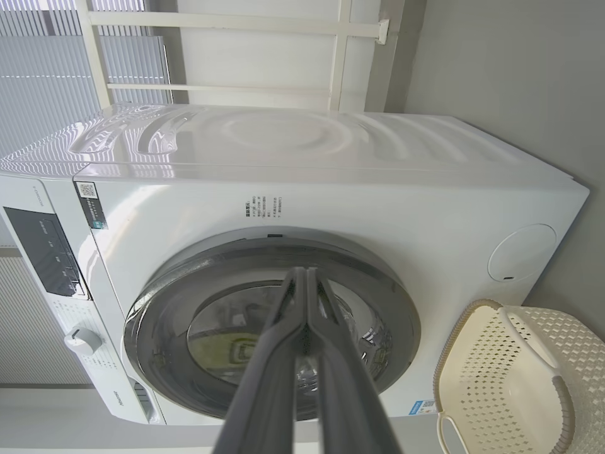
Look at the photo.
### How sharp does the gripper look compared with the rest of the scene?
The gripper is blurry up close, while the things behind it look sharper.

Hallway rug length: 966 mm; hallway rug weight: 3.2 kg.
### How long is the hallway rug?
The hallway rug is 966 mm long.

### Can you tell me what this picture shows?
A sideways view of a white front-loading washing machine with a cream perforated basket beside it and a dark gripper reaching in front of its round door.

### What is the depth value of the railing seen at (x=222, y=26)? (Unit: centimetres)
Approximately 96.2 centimetres.

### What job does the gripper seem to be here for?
Doing laundry

